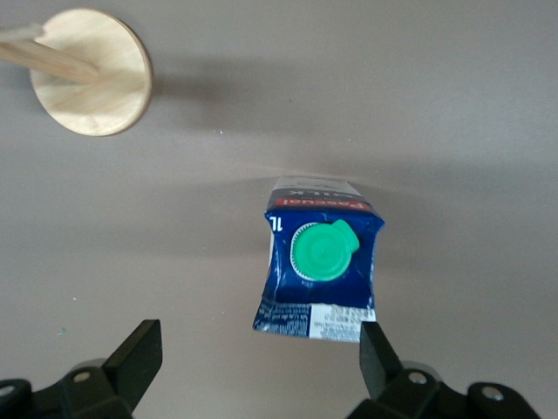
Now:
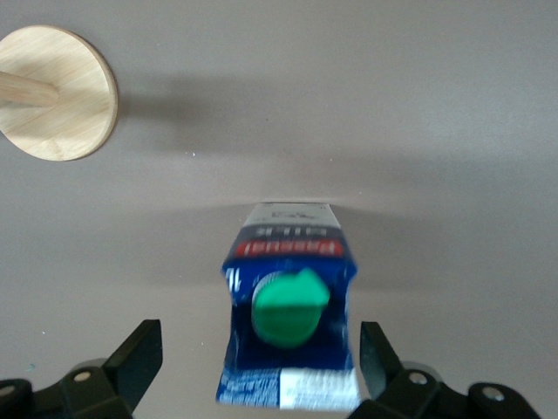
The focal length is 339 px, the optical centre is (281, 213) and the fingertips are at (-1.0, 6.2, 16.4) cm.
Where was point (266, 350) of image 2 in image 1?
[302, 284]
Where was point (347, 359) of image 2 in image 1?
[370, 298]
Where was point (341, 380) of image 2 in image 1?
[364, 316]
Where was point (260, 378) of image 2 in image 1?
[293, 311]
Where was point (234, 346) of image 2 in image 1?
[273, 281]
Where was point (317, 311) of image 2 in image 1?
[348, 254]
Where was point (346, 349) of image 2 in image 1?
[370, 292]
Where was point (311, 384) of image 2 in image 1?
[338, 319]
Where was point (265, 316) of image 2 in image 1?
[303, 256]
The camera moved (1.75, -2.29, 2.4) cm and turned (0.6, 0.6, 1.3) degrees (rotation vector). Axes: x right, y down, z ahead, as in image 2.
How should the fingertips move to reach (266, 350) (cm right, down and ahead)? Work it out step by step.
In image 1: (302, 284)
Lens distortion: small
With the camera's turn undone = (302, 284) rotated by (-0.6, -0.6, -1.3) degrees = (300, 287)
Parallax in y = 287 - 350 = -63 px
Pixels from centre = 287 - 213 = 74 px
Depth = (focal length × move down - pixels from centre × move ahead) / parallax = (339 × (-2.29) - 74 × 2.4) / (-63) = (-776.31 - 177.6) / (-63) = -953.91 / (-63) = 15.1 cm
Right of the camera = (x - centre x) × depth / focal length = (266 - 281) × 15.1 / 339 = -0.7 cm
Down from the camera = (y - centre y) × depth / focal length = (350 - 213) × 15.1 / 339 = 6.1 cm
Offset = (right, down, depth) - fingertips = (-0.7, 6.1, 15.1) - (-1.0, 6.2, 16.4) = (0.3, -0.1, -1.3) cm
Between the fingers? yes
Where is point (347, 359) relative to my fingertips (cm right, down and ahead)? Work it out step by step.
In image 1: (370, 298)
Lens distortion: small
With the camera's turn undone = (370, 298) rotated by (-0.6, -0.6, -1.3) degrees = (368, 300)
Parallax in y = 300 - 359 = -59 px
Pixels from centre = 300 - 213 = 87 px
Depth = (focal length × move down - pixels from centre × move ahead) / parallax = (339 × (-2.29) - 87 × 2.4) / (-59) = (-776.31 - 208.8) / (-59) = -985.11 / (-59) = 16.7 cm
Right of the camera = (x - centre x) × depth / focal length = (347 - 281) × 16.7 / 339 = 3.3 cm
Down from the camera = (y - centre y) × depth / focal length = (359 - 213) × 16.7 / 339 = 7.2 cm
Offset = (right, down, depth) - fingertips = (3.3, 7.2, 16.7) - (-1.0, 6.2, 16.4) = (4.3, 1.0, 0.3) cm
Between the fingers? maybe
